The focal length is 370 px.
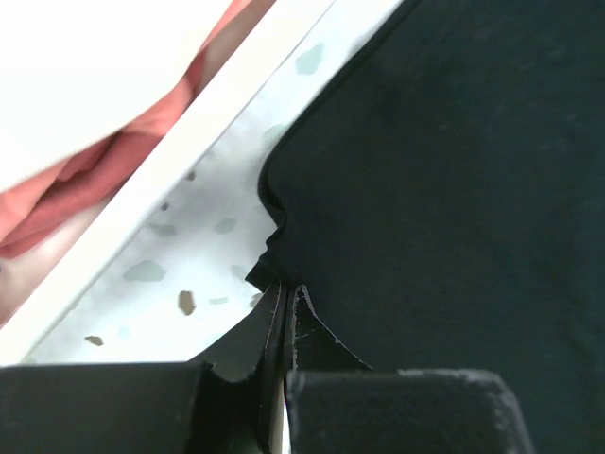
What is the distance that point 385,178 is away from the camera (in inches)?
7.17

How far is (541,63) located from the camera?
175 mm

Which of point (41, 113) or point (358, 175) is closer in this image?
point (41, 113)

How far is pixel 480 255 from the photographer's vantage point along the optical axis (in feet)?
0.654

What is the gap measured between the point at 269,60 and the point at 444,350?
0.190m

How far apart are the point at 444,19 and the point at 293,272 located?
0.453 feet

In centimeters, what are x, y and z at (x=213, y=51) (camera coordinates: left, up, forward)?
(3.9, 7.3, 14.9)

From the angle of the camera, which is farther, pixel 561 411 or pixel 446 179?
pixel 561 411

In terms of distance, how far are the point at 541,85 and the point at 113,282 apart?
0.230 metres

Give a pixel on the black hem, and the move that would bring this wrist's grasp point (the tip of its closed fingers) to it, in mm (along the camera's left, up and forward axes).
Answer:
(455, 141), offset (-80, 68, 32)

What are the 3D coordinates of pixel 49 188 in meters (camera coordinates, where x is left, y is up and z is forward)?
(0.096, 0.015, 0.135)

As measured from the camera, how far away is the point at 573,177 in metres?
0.192

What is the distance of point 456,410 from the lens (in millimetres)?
31

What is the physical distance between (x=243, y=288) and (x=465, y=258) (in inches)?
4.71

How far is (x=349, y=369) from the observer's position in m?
0.079

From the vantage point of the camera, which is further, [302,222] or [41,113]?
[302,222]

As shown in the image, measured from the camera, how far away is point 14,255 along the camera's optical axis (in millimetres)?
151

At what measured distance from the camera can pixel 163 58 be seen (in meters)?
0.108
